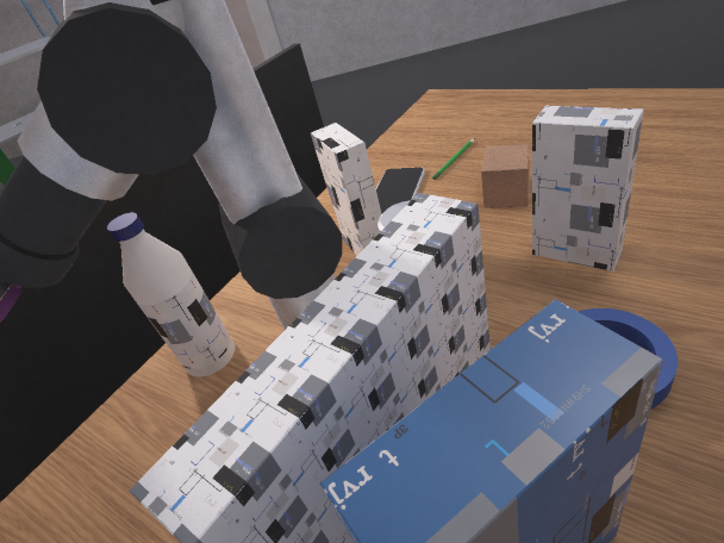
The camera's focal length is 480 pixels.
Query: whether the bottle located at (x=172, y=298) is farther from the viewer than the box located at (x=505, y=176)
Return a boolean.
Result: False
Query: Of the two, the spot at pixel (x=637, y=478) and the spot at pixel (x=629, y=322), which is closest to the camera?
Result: The spot at pixel (x=637, y=478).
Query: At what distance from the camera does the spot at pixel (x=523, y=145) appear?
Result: Roughly 694mm.
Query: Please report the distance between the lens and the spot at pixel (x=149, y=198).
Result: Roughly 959mm.
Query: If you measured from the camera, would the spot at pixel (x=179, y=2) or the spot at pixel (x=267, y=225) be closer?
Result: The spot at pixel (x=179, y=2).
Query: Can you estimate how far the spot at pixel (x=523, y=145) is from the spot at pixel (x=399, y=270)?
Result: Roughly 439mm.
